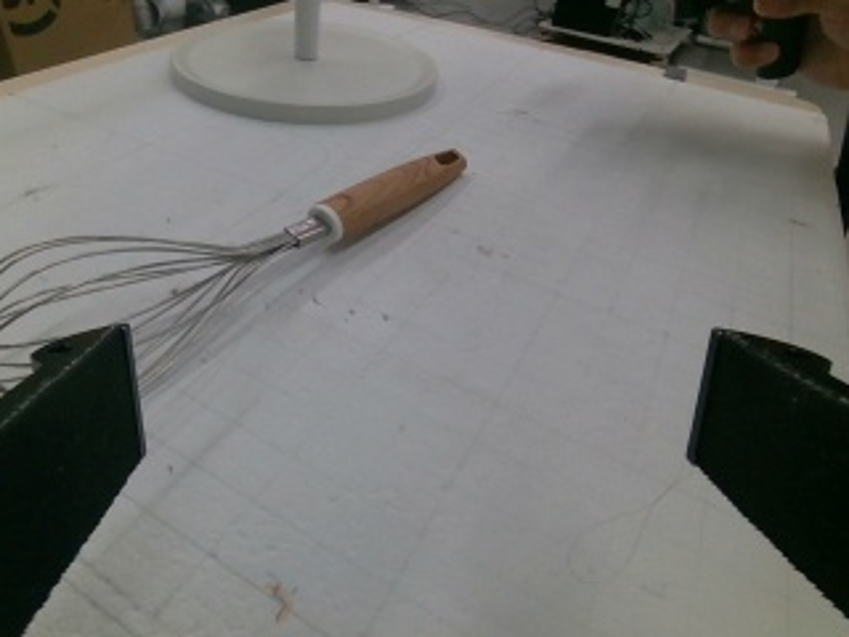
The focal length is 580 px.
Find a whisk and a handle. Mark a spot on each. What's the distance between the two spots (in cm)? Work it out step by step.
Whisk: at (51, 272), depth: about 24.7 cm
Handle: at (364, 205), depth: about 27.2 cm
Gap in the image plane: about 13.9 cm
Depth gap = 27.2 - 24.7 = 2.5 cm
Total distance = sqrt(gap in the image plane^2 + depth gap^2) = sqrt(13.9^2 + 2.5^2) = 14.1 cm
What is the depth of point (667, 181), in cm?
36.3
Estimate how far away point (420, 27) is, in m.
0.60
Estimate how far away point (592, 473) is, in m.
0.19
